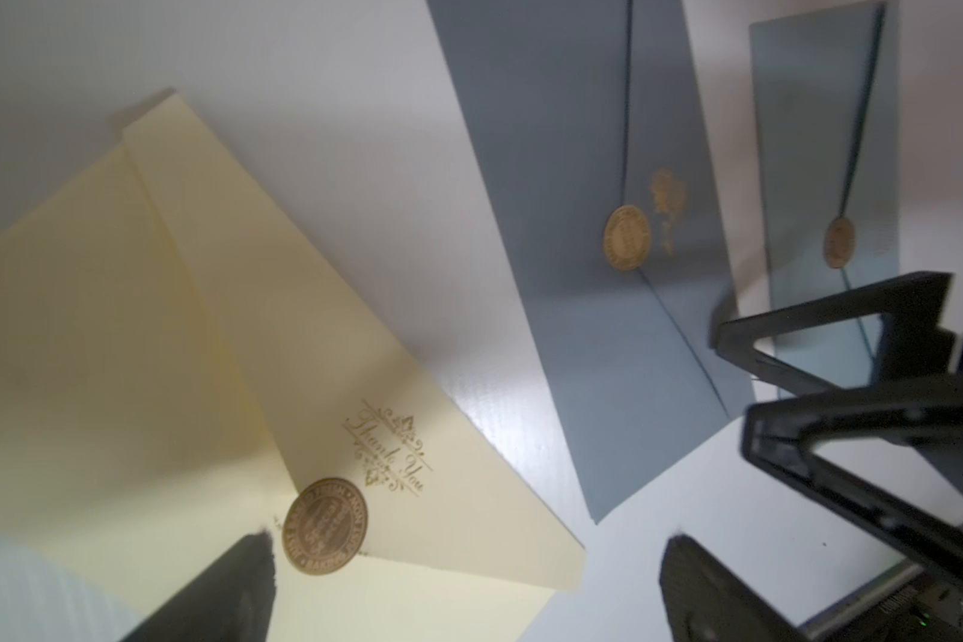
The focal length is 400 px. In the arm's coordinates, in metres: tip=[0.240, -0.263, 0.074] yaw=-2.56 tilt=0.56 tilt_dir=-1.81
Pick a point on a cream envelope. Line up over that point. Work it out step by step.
Cream envelope: at (151, 336)
Going straight down, the gripper lands at: (402, 457)
Error right in the image ~ -0.073 m
Error up in the image ~ 0.047 m
Image right, in the arm's axes = (cos(yaw), sin(yaw)) = (cos(-2.56), sin(-2.56)) = (-0.836, -0.549)
Image up, in the arm's axes = (-sin(yaw), cos(yaw)) = (0.549, -0.836)
Move = error right * image right + error up * image up = -0.073 * (-0.836, -0.549) + 0.047 * (0.549, -0.836) = (0.087, 0.001) m
Target = tip + move = (0.240, -0.263) + (0.087, 0.001) = (0.327, -0.262) m
Distance to move = sqrt(0.087**2 + 0.001**2) = 0.087 m
Lined up before the move (within 0.02 m)? 0.087 >= 0.02, so no
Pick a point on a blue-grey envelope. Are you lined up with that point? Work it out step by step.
Blue-grey envelope: at (568, 48)
Going straight down, the gripper lands at: (402, 457)
Error right in the image ~ 0.064 m
Error up in the image ~ 0.143 m
Image right, in the arm's axes = (cos(yaw), sin(yaw)) = (cos(-2.56), sin(-2.56)) = (-0.836, -0.549)
Image up, in the arm's axes = (-sin(yaw), cos(yaw)) = (0.549, -0.836)
Move = error right * image right + error up * image up = 0.064 * (-0.836, -0.549) + 0.143 * (0.549, -0.836) = (0.025, -0.155) m
Target = tip + move = (0.240, -0.263) + (0.025, -0.155) = (0.265, -0.418) m
Distance to move = sqrt(0.025**2 + (-0.155)**2) = 0.157 m
Lined up (within 0.02 m)? 0.157 >= 0.02, so no
